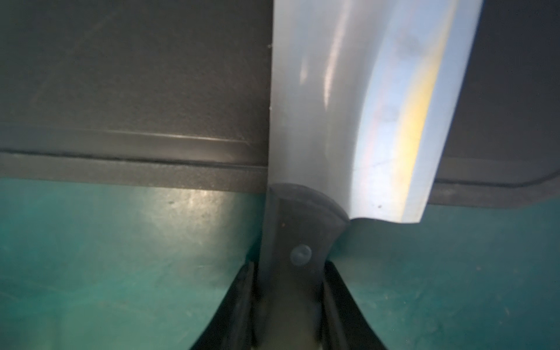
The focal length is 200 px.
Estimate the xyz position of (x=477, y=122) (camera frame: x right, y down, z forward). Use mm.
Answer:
(79, -18, 77)

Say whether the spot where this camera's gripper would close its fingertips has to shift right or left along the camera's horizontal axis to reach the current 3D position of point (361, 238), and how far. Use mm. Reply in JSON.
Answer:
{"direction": "right", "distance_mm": 34}

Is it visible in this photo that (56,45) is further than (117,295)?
No

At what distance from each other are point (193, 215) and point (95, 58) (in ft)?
0.20

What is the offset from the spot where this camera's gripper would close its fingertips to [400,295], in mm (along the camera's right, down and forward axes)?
(60, 10, 9)

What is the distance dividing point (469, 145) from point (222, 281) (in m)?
0.12

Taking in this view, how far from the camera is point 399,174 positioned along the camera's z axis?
77 millimetres

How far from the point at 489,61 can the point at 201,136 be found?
10.9 centimetres

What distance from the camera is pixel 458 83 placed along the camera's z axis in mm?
69

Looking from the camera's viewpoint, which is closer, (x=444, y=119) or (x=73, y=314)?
(x=444, y=119)

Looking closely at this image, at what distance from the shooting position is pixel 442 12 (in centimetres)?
6.2

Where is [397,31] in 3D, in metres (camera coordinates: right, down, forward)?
(0.038, -0.042, 0.063)

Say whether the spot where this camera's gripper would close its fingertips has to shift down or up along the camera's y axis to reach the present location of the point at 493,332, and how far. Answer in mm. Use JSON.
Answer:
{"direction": "down", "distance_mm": 37}

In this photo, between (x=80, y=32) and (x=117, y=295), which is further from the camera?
(x=117, y=295)

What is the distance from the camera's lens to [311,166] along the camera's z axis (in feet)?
0.25

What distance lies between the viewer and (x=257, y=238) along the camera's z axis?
3.52 inches

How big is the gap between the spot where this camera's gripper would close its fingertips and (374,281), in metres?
0.04

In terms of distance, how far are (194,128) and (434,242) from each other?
0.387ft

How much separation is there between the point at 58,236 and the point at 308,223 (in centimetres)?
10.9

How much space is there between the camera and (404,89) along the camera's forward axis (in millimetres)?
68

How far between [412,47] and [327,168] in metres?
0.05

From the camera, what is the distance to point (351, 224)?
88mm

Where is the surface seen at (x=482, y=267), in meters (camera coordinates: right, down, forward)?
(0.104, 0.046, 0.100)

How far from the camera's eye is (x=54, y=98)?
0.07 meters

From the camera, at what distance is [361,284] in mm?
100
